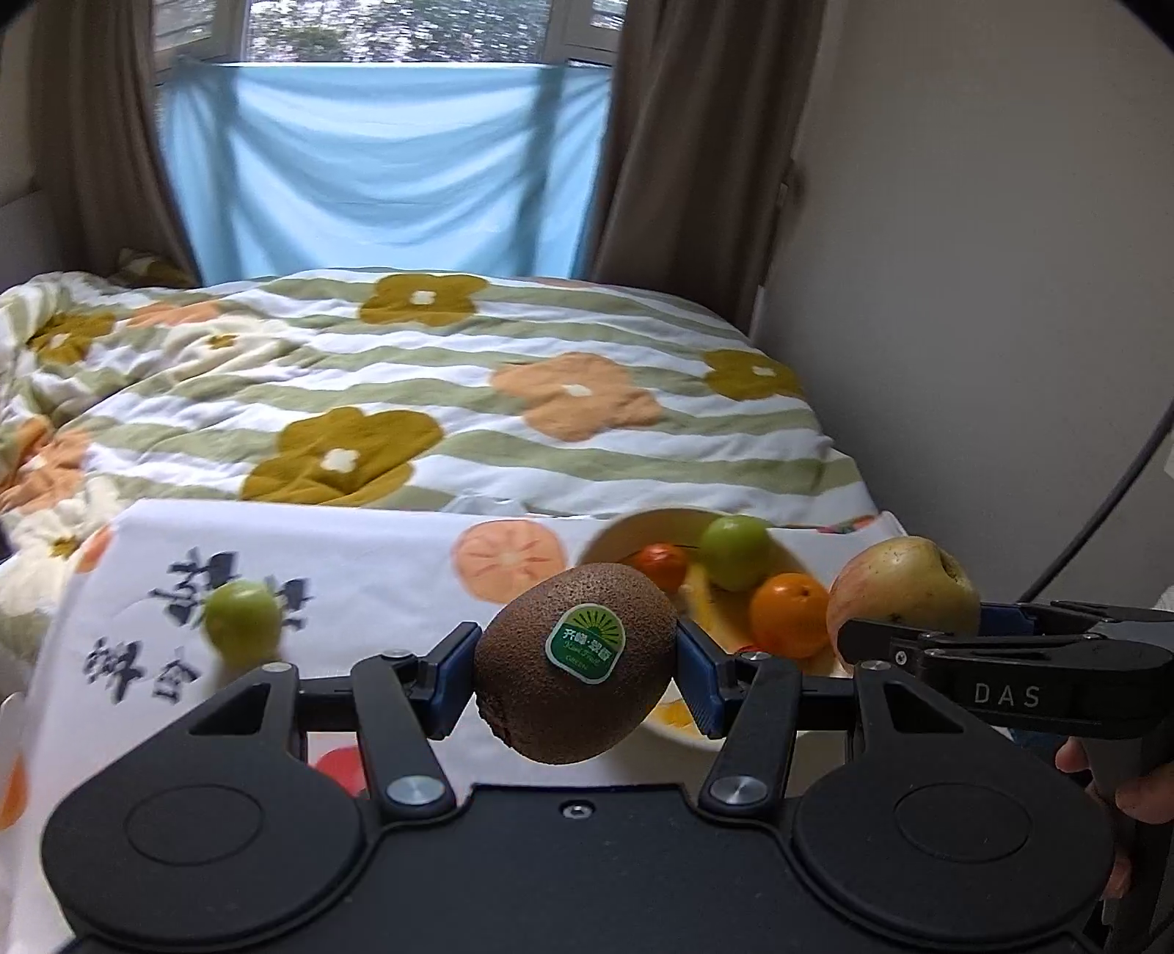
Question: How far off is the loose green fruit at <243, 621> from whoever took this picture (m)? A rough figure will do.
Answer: 0.27

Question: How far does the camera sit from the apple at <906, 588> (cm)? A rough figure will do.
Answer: 18

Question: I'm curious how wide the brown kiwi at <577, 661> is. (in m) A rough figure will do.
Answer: 0.05

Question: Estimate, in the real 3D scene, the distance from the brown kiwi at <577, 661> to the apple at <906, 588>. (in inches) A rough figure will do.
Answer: 5

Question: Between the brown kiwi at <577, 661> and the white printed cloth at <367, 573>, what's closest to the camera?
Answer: brown kiwi

